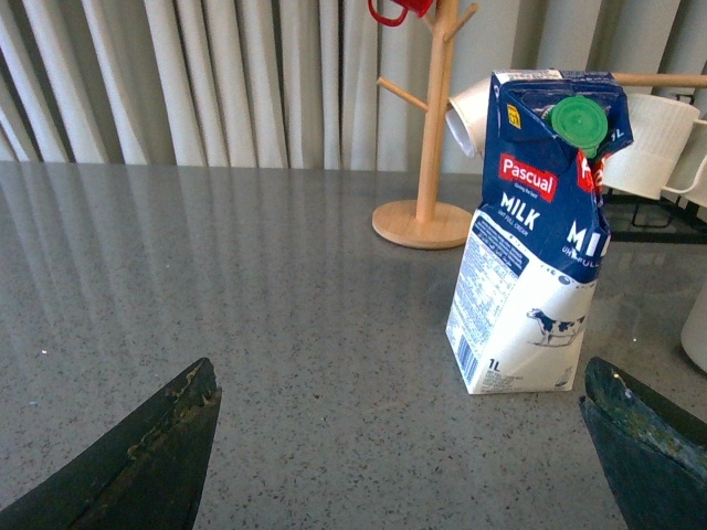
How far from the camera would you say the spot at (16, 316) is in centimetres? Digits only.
36.6
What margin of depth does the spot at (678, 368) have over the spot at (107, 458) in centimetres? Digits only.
26.6
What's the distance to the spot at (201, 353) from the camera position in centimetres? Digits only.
33.2
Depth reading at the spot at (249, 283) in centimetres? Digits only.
42.2
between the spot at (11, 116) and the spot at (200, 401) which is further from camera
spot at (11, 116)
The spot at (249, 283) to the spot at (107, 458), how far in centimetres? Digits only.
36.0
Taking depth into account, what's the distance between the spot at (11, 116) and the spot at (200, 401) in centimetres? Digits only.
85.9
